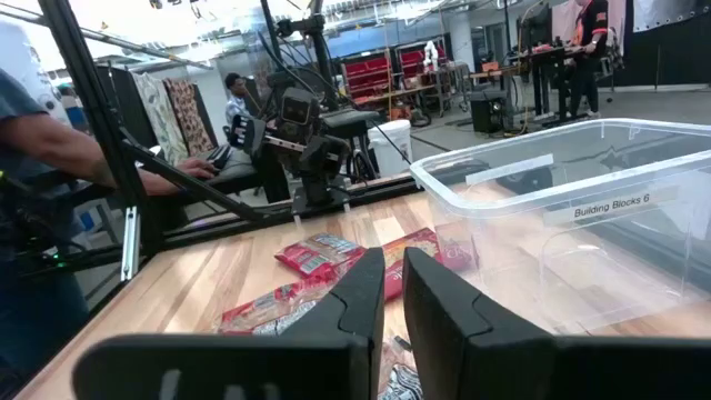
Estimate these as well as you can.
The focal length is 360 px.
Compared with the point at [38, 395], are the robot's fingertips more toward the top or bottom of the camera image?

top

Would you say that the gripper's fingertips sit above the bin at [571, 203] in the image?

no

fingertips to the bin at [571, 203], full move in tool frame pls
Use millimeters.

152 millimeters right, then 41 millimeters down, then 157 millimeters forward

